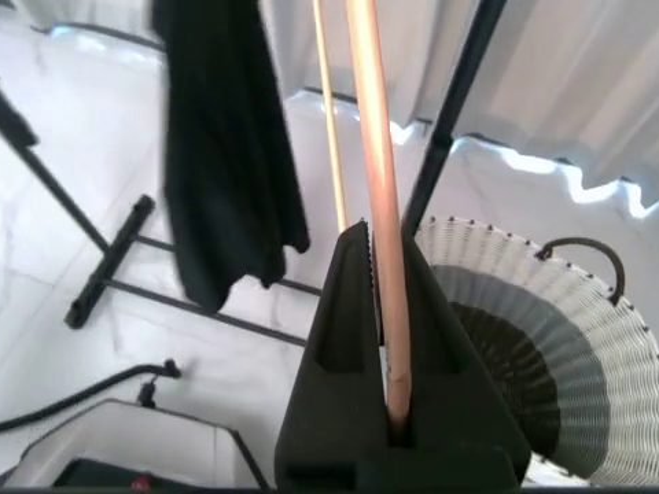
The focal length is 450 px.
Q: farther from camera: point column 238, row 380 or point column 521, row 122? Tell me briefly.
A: point column 521, row 122
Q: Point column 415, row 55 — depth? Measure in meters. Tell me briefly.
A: 1.26 meters.
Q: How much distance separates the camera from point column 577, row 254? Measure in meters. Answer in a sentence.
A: That's 1.29 meters.
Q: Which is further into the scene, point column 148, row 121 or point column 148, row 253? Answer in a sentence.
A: Point column 148, row 121, it's more distant.
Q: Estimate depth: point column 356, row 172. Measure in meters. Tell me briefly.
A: 1.40 meters, roughly.
